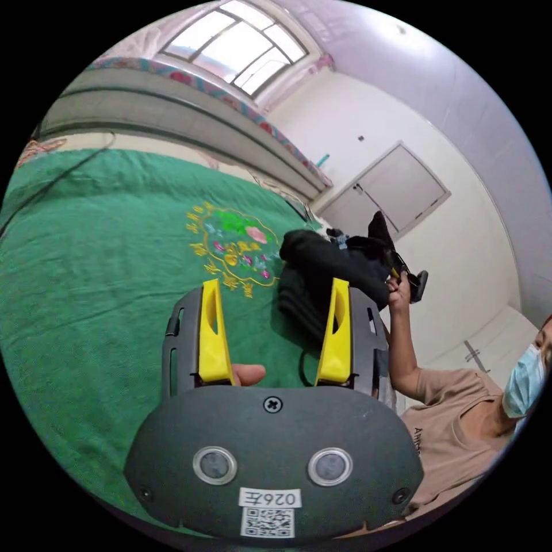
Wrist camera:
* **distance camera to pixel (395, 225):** 218 centimeters.
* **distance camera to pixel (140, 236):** 21 centimeters.
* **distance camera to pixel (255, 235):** 45 centimeters.
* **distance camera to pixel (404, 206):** 201 centimeters.
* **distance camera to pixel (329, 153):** 238 centimeters.
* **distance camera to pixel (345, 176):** 239 centimeters.
